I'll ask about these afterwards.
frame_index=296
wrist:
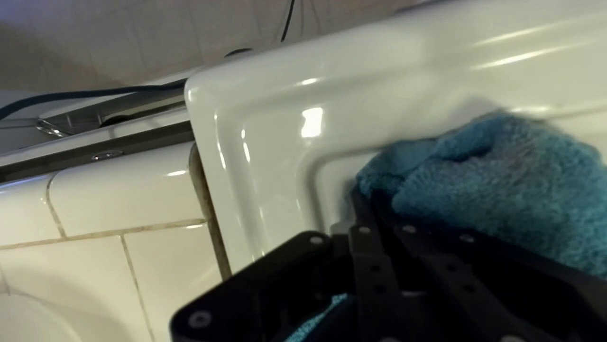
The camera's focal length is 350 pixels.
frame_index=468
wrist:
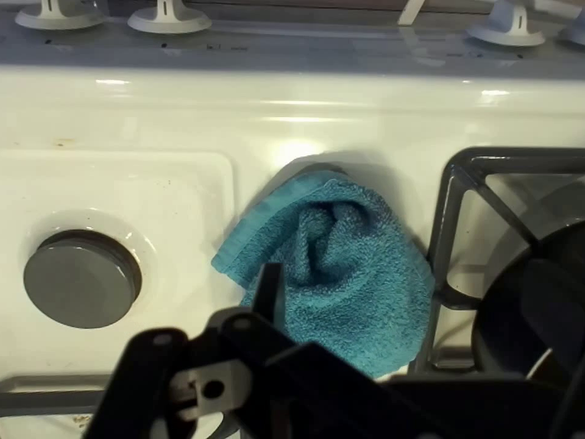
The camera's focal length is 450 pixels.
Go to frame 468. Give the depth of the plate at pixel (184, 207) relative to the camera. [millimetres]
343 mm.
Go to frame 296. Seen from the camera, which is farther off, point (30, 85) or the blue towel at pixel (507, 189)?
Point (30, 85).
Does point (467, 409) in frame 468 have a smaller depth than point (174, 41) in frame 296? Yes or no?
Yes.
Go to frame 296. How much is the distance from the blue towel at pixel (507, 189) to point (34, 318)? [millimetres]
286 mm.
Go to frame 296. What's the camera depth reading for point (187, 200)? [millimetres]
182 mm.
